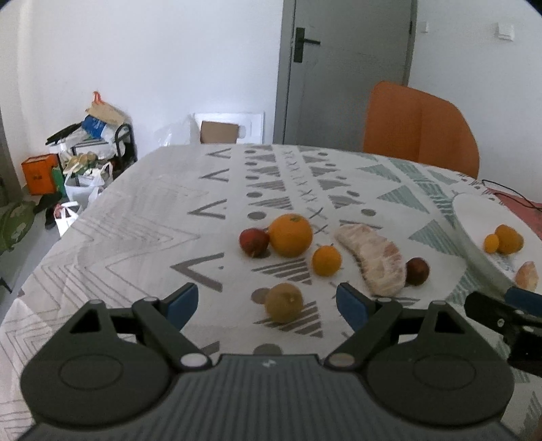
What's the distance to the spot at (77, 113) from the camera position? I'd say 138.1cm.
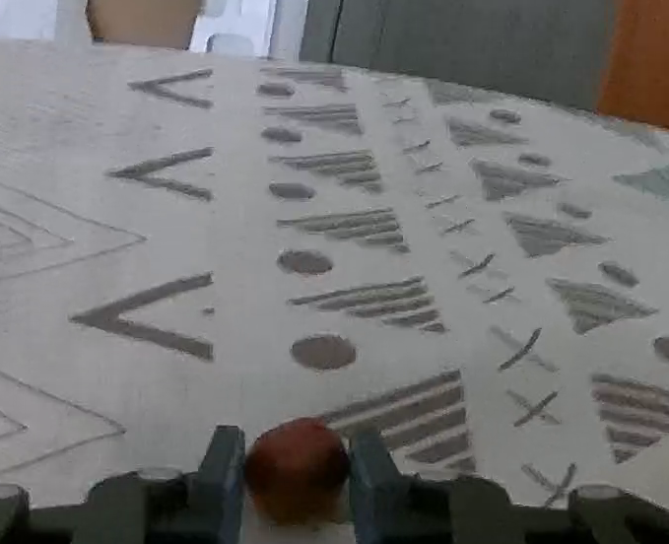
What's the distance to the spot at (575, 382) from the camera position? I'd say 22.4cm.
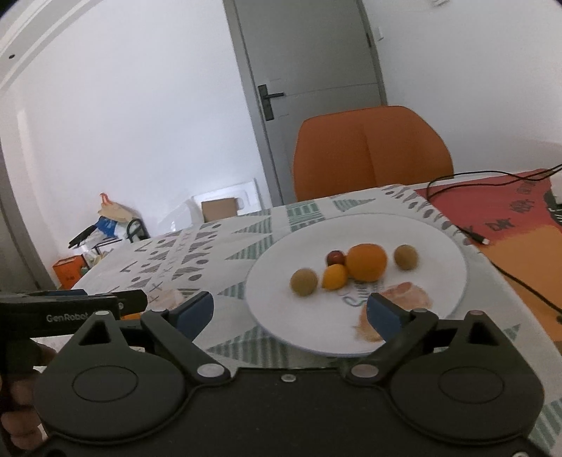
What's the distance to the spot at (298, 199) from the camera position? I'd say 68.3cm.
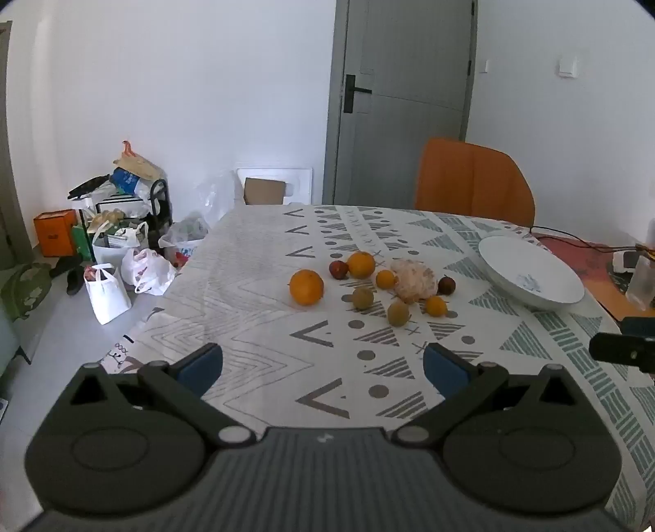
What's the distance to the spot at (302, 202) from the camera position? I'd say 186.0cm.
